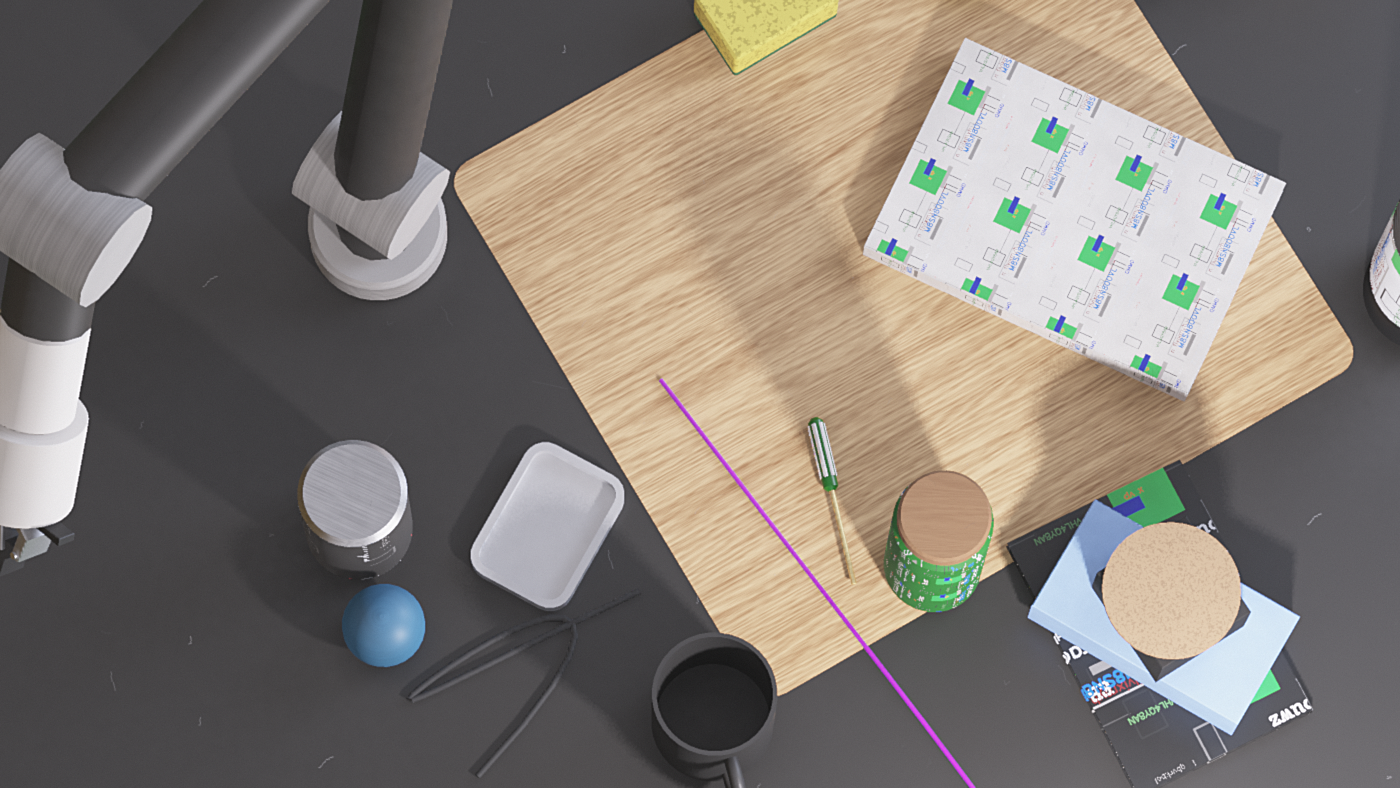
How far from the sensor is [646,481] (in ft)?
12.723

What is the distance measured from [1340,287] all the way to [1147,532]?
0.271 m

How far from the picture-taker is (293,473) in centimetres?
387.7

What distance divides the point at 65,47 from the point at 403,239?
32.5cm

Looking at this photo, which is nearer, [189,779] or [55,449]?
[55,449]

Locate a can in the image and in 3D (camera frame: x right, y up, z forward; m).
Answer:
(355, 509), at (-0.231, -0.078, 3.758)

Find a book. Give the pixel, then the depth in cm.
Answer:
(1074, 219), 390.7 cm

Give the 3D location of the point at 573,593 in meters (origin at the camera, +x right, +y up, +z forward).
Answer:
(-0.087, -0.138, 3.856)

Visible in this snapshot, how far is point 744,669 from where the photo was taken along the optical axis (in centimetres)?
382.8

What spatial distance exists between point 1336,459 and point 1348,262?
0.143m

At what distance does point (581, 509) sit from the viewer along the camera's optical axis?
387.0 cm

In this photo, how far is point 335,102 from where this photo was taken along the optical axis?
12.940 feet

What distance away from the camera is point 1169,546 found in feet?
12.355

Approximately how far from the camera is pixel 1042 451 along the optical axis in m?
3.887

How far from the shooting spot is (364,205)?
12.336ft

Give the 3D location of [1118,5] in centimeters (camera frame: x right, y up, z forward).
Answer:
(29.7, 27.6, 396.9)

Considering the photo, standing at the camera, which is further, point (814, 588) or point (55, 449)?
point (814, 588)

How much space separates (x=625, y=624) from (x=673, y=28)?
1.419 feet
